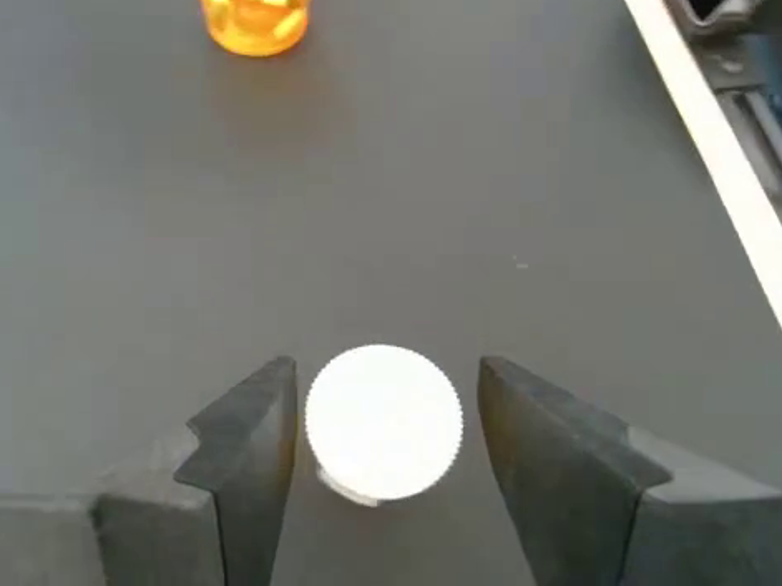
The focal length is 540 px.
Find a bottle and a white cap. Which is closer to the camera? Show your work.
Bottle: at (254, 15), depth ≈ 18.6 cm
White cap: at (384, 414), depth ≈ 9.3 cm
Comparison: 9.3 < 18.6
Closer: white cap
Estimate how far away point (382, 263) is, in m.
0.173
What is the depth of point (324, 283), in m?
0.170
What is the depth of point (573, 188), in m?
0.187
